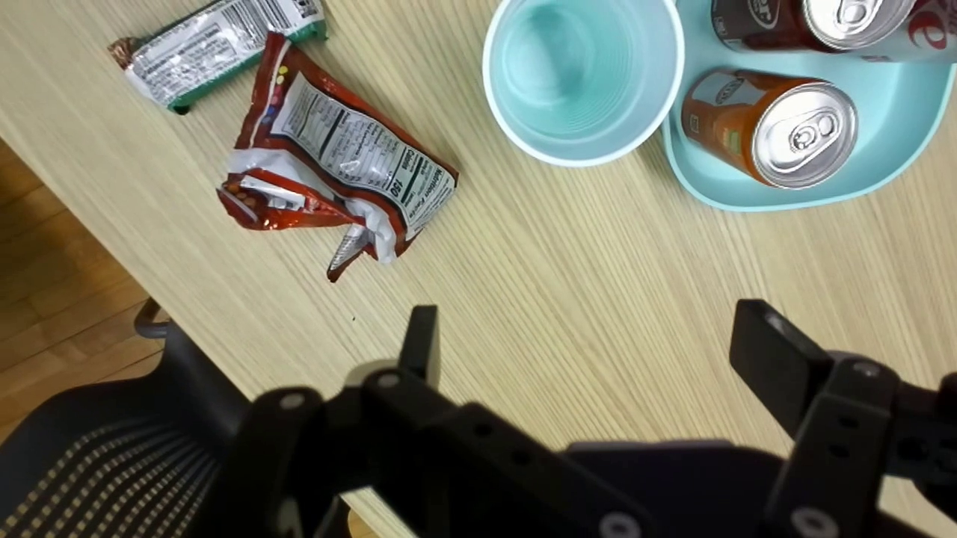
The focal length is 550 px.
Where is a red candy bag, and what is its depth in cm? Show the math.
Pixel: (330, 169)
Endpoints: (246, 118), (409, 245)
Size in the image = sqrt((409 - 246)^2 + (245 - 118)^2) = 207 px
Physical size: about 12.0 cm
Depth = focal length * physical size / size in the image = 550 * 12.0 / 207 = 31.9 cm
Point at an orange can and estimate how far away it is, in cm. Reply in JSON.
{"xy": [772, 122], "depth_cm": 27.6}
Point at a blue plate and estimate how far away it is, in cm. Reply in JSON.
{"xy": [899, 92], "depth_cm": 37.4}
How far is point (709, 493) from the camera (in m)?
0.08
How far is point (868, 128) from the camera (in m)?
0.38
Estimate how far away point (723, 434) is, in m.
0.48
